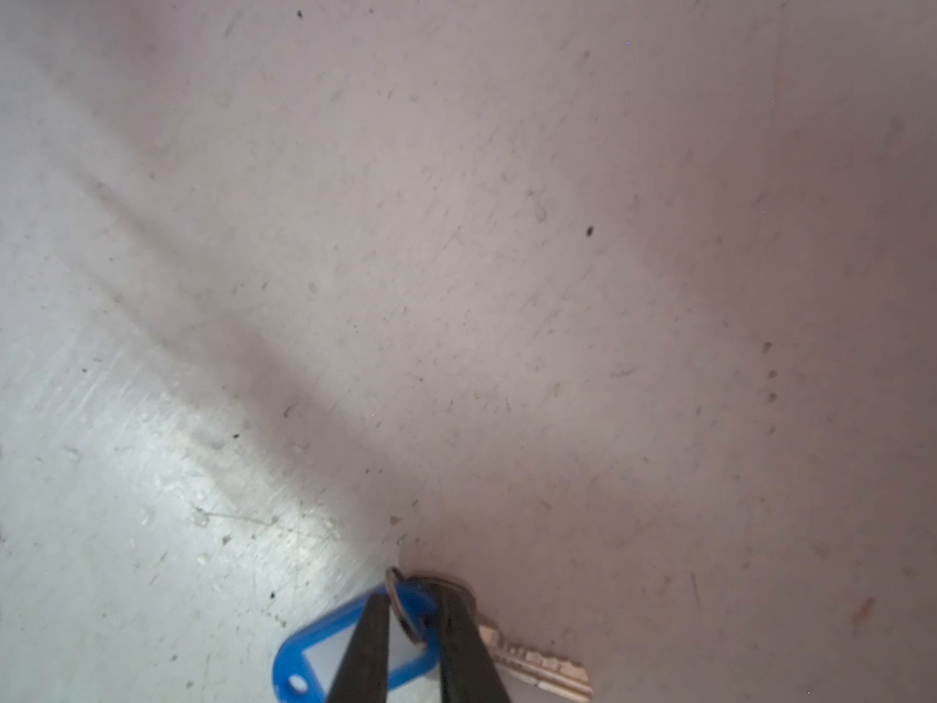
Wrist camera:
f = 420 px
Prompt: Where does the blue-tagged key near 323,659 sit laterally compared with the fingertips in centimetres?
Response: Left 2.1 centimeters

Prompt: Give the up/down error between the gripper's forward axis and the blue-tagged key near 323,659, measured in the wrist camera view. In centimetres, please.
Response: Down 2.4 centimeters

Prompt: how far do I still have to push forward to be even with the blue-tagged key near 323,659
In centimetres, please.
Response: ~0.6 centimeters

